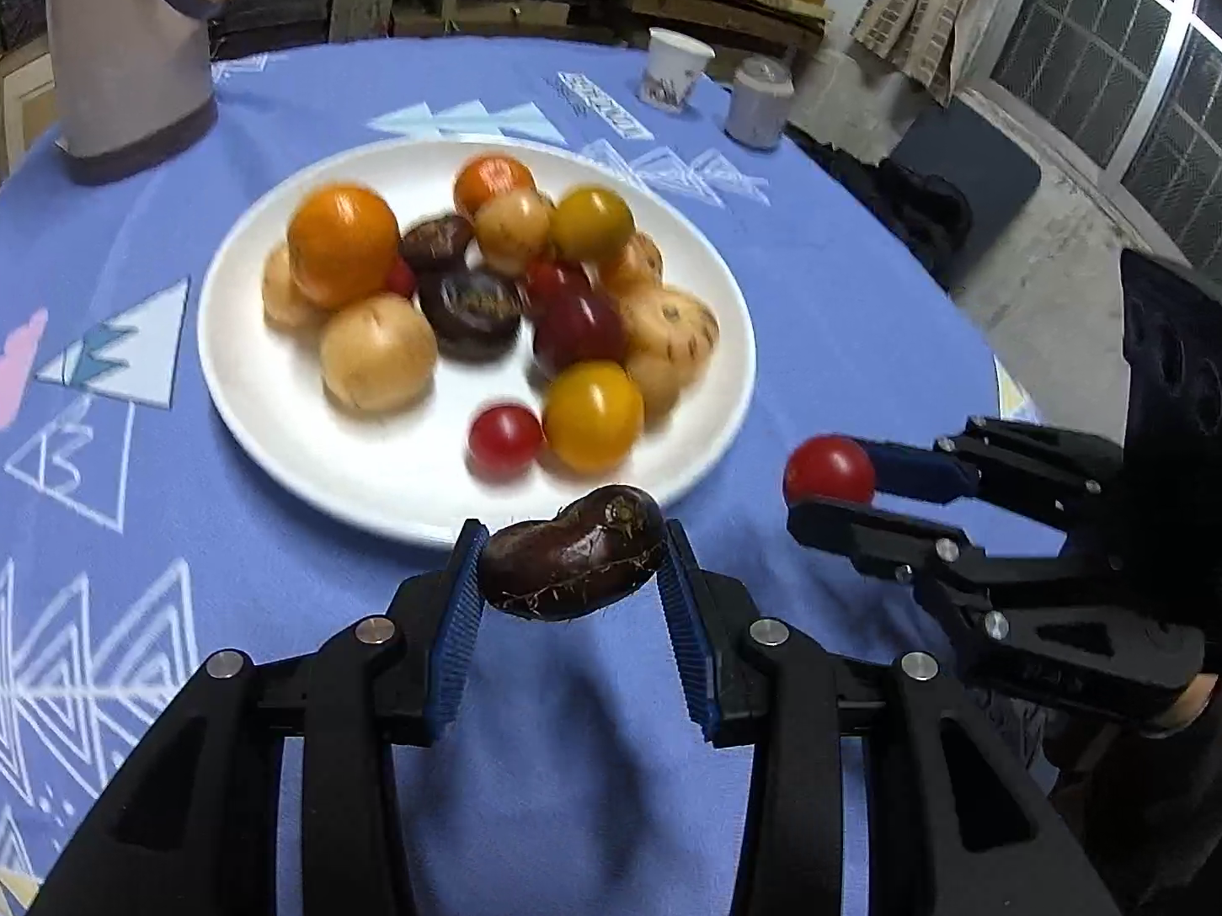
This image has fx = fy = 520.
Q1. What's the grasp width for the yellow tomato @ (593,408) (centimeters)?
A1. around 3.8 cm

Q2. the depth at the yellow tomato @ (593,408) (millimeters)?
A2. around 179 mm

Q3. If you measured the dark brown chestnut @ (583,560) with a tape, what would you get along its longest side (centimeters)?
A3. around 3.9 cm

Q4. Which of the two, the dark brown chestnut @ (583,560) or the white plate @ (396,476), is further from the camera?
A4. the white plate

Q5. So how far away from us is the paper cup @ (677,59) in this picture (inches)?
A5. around 17.5 in

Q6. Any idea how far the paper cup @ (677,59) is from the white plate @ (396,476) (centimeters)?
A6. around 49.7 cm

